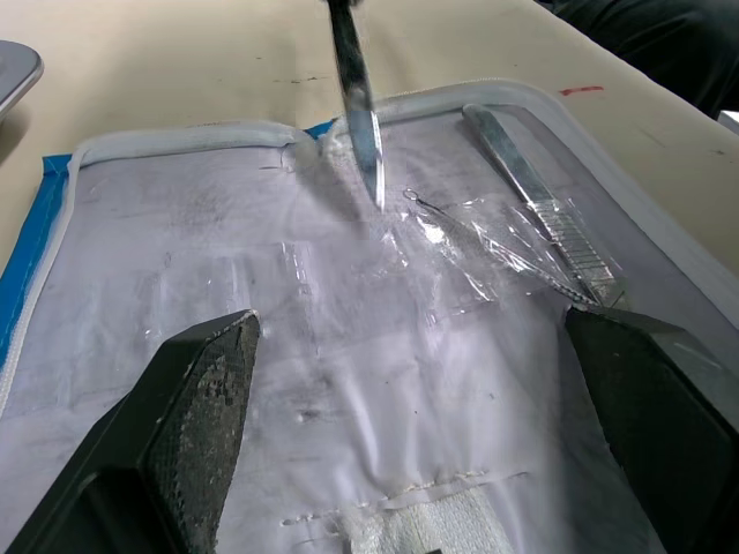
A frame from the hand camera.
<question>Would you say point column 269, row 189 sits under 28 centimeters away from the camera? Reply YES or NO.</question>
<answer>YES.</answer>
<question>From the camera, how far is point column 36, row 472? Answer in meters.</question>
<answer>About 0.086 meters.</answer>
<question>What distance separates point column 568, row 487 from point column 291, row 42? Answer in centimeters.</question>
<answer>About 23.5 centimeters.</answer>
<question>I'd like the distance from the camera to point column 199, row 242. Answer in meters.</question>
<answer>About 0.127 meters.</answer>
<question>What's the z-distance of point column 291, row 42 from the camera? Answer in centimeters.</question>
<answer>About 23.5 centimeters.</answer>
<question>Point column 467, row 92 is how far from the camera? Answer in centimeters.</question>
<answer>About 16.1 centimeters.</answer>
